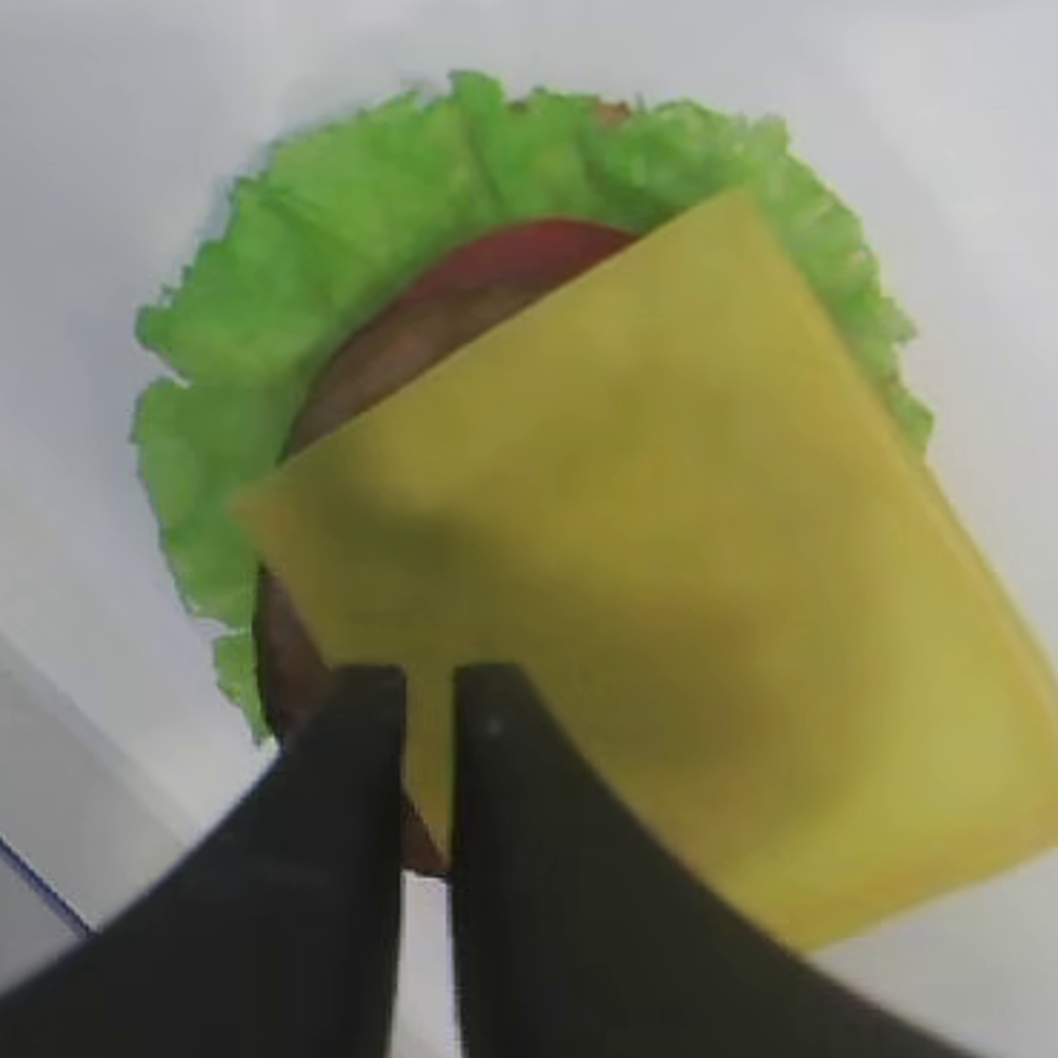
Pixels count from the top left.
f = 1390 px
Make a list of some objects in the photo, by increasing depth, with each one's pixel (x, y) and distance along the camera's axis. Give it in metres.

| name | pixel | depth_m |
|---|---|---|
| brown burger patty | [456, 304] | 0.192 |
| red tomato slice | [544, 255] | 0.193 |
| green lettuce leaf | [338, 218] | 0.211 |

